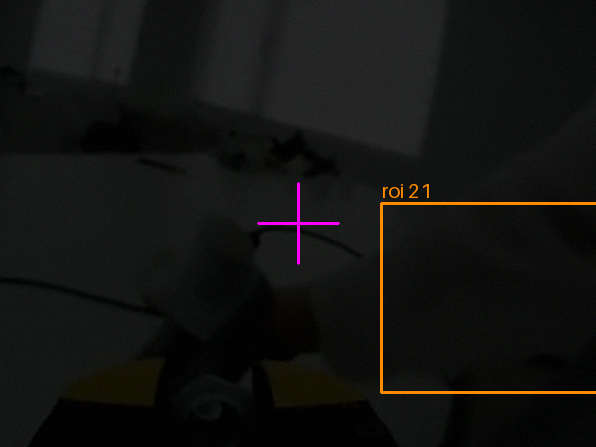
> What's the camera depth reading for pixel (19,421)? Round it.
1 ft
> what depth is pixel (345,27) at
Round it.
8 ft
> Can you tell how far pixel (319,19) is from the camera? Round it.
8 ft
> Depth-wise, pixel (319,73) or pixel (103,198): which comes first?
Pixel (103,198)
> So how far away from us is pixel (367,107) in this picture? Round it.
8 ft
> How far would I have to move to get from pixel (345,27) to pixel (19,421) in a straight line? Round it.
9 ft
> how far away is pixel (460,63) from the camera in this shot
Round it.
7 ft
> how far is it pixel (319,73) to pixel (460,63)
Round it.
3 ft
